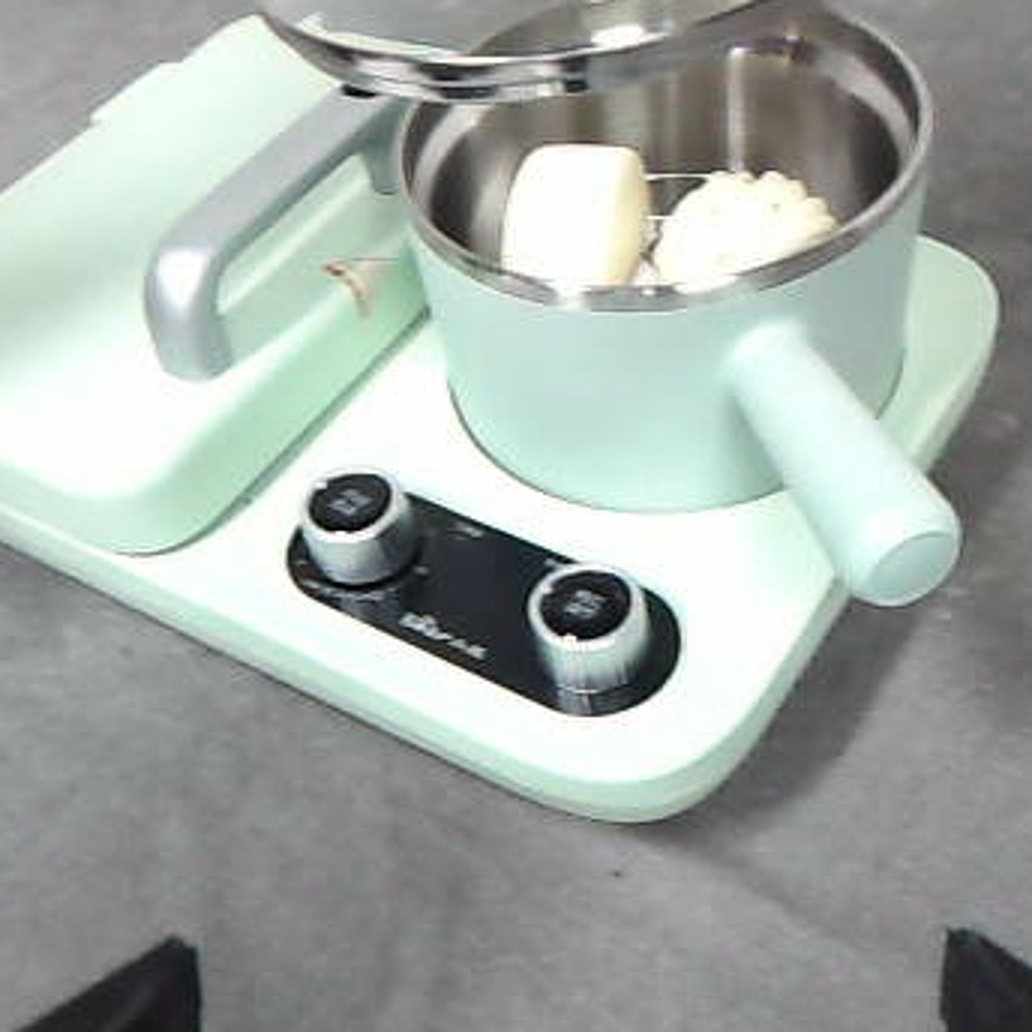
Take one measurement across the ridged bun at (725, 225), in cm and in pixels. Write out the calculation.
Actual size ≈ 5.1 cm
Edge pixels: (652, 255), (811, 192)
Size in the image = √((811 - 652)² + (255 - 192)²) = 171 px
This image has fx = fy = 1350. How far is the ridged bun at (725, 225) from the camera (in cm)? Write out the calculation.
Depth = focal length · actual size / size in the image = 1350 · 5.1 / 171 = 40.3 cm
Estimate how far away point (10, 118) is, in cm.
71.9
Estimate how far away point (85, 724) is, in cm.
46.4
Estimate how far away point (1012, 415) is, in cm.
50.3
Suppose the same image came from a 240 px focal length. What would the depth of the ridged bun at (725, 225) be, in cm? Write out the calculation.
Depth = focal length · actual size / size in the image = 240 · 5.1 / 171 = 7.2 cm
